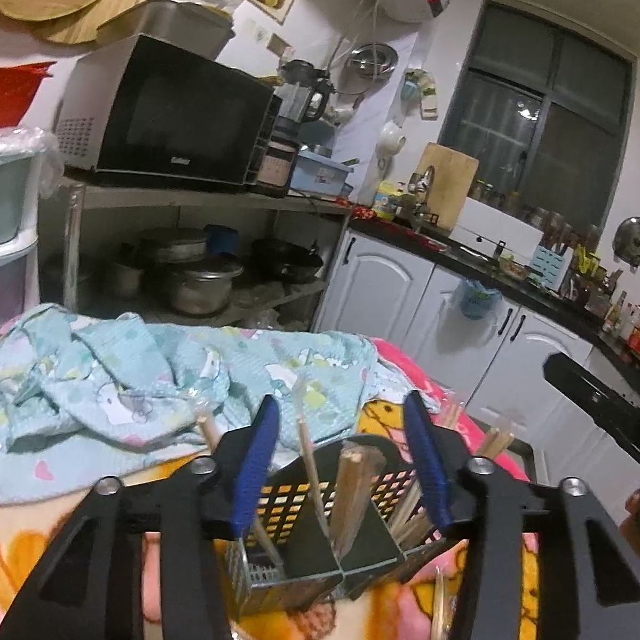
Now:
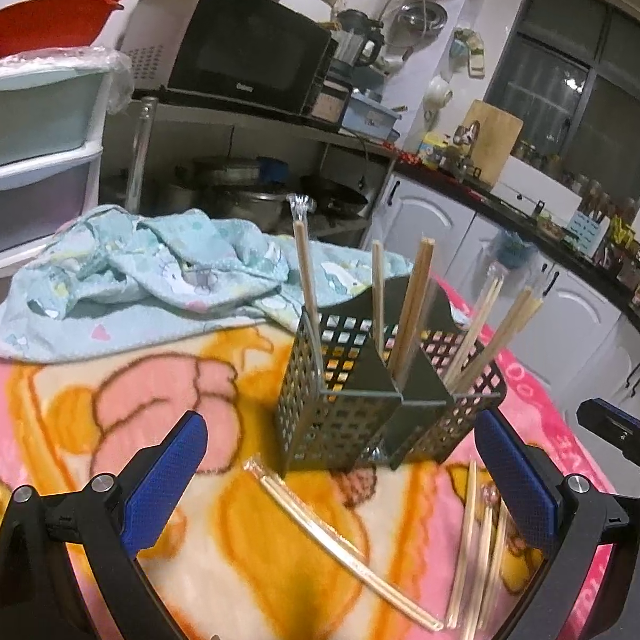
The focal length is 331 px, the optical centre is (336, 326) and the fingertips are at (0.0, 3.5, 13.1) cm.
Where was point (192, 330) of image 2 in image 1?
[132, 467]
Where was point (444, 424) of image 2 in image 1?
[399, 568]
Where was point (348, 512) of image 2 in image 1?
out of view
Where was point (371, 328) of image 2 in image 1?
[309, 490]
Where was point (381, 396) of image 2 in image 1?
[321, 577]
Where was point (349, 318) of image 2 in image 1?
[283, 486]
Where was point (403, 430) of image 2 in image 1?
[355, 578]
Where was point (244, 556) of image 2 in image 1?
out of view
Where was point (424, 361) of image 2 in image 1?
[372, 511]
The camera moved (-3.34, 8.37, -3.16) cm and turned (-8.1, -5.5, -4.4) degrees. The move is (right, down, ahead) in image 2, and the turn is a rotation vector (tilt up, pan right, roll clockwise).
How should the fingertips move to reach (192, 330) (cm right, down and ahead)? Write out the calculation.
In image 1: (132, 467)
Lens distortion: too large to triangulate
Estimated depth ~ 33.2 cm
Right of the camera ~ -15.4 cm
Down from the camera ~ 0.4 cm
From the fingertips = (right, down, depth) - fingertips = (-15.4, 0.4, 33.2) - (0.0, 3.5, 13.1) = (-15.4, -3.1, 20.1) cm
Is that point where the fingertips would close? no
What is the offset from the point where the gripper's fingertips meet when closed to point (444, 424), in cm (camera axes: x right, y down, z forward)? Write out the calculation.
In image 1: (399, 568)
Lens distortion: too large to triangulate
Estimated depth ~ 26.5 cm
Right of the camera ~ 9.4 cm
Down from the camera ~ 8.5 cm
From the fingertips = (right, down, depth) - fingertips = (9.4, 8.5, 26.5) - (0.0, 3.5, 13.1) = (9.4, 5.0, 13.4) cm
Is that point where the fingertips would close? no
